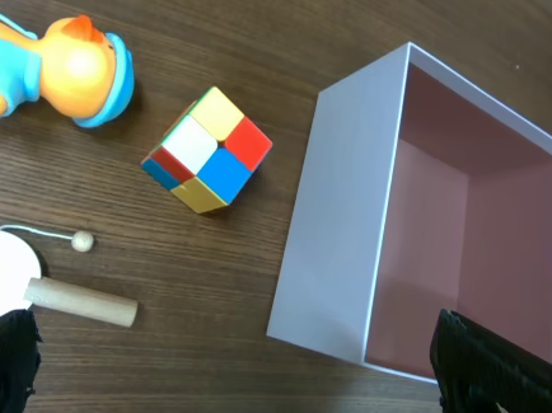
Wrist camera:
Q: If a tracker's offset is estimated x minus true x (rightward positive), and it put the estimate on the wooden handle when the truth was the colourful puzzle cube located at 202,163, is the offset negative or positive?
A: Negative
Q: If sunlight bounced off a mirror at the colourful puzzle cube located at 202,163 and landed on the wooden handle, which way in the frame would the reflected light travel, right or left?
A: Left
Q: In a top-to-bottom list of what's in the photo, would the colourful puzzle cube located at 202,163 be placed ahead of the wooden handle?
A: Yes
